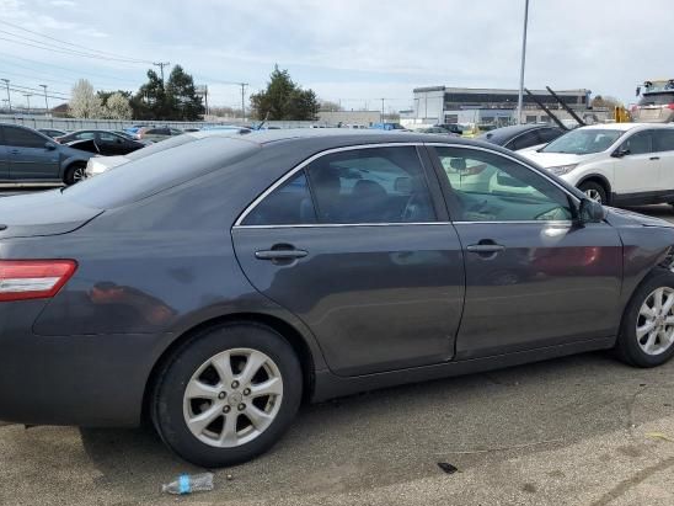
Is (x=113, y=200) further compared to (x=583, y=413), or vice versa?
(x=583, y=413)

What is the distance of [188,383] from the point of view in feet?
9.78

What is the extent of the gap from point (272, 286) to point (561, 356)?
2124 millimetres

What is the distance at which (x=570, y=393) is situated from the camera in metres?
4.11

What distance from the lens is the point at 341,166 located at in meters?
3.47

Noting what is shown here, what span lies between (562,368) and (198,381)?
2588 millimetres

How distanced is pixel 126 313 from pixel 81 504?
83cm

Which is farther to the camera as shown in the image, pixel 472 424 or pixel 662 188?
pixel 662 188

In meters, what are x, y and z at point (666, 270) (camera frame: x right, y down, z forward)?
(2.13, 0.11, 4.47)

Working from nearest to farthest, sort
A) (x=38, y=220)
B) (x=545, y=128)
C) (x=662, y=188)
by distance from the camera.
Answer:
(x=38, y=220) < (x=662, y=188) < (x=545, y=128)

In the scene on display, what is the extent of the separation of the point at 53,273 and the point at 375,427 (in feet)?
5.95

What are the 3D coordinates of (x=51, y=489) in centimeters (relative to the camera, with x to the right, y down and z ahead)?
(-125, 103, 296)

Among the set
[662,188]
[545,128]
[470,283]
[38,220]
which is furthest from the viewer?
[545,128]

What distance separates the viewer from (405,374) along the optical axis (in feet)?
11.8

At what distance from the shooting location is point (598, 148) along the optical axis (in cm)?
1155

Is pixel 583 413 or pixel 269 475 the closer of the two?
pixel 269 475

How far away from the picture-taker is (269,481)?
3.07 m

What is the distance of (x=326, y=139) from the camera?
3.53 metres

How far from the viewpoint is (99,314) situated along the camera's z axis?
110 inches

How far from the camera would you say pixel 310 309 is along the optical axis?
3.19 meters

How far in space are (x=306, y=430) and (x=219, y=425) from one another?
0.60 meters

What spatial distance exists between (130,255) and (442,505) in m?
1.68

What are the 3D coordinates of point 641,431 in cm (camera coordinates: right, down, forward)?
(161, 94, 361)
